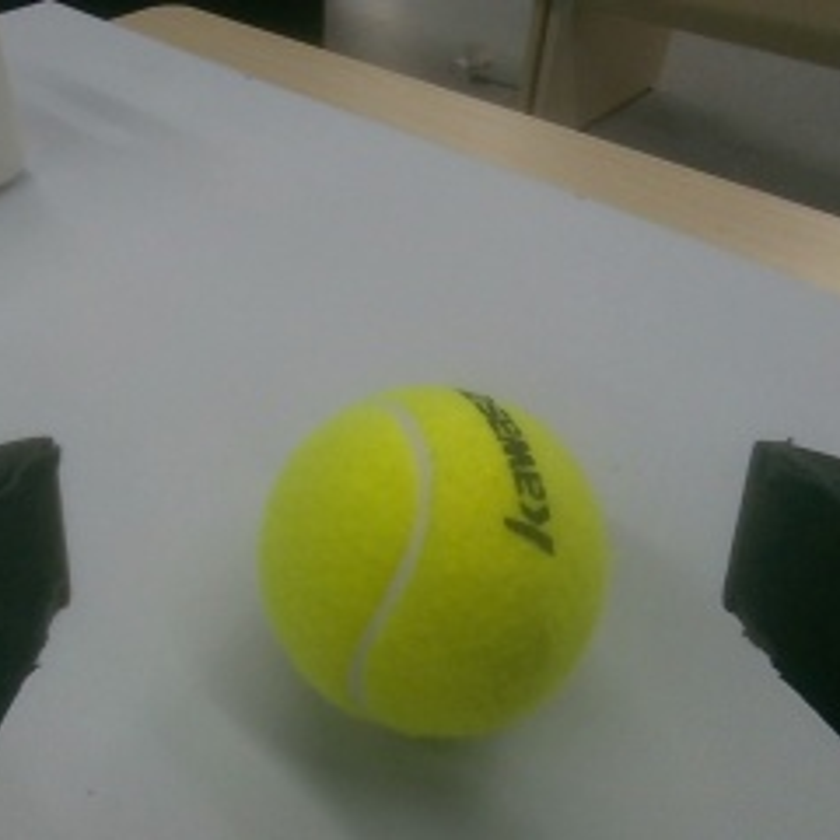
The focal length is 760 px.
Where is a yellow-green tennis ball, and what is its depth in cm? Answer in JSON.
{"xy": [432, 547], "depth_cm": 12.3}
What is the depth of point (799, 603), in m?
0.08
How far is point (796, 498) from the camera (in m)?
0.08
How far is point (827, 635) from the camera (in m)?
0.08
